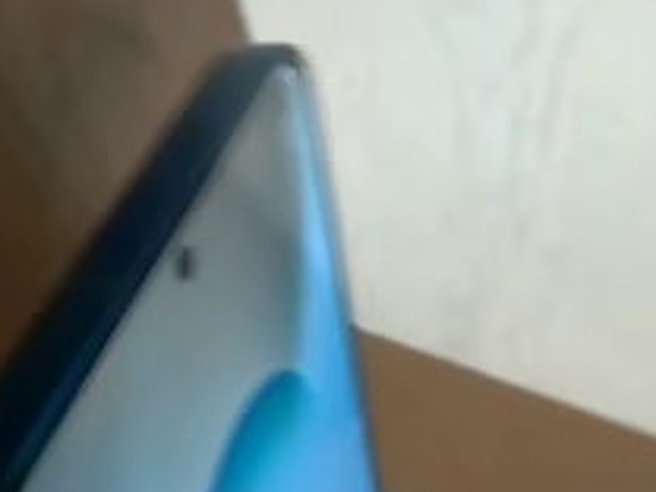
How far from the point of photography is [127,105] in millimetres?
452

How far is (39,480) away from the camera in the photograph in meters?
0.074

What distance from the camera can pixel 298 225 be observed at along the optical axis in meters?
0.121

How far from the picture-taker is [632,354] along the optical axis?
0.805 meters

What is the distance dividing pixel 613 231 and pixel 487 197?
0.229ft

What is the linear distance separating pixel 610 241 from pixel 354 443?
50.6cm

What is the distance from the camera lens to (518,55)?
0.487 meters

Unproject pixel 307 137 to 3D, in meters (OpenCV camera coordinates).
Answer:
(-0.003, -0.013, 0.123)

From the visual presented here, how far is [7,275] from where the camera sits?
396 millimetres

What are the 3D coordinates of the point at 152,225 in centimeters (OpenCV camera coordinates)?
(-1.6, -0.2, 9.3)

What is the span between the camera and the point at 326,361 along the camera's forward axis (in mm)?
135

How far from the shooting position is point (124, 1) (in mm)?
416

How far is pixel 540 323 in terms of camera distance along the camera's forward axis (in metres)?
0.808

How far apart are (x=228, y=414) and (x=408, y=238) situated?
643 millimetres

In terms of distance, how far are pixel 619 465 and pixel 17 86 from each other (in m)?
0.745

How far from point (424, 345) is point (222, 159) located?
89.2 centimetres

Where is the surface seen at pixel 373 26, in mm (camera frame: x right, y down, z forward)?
(19, -103, 506)
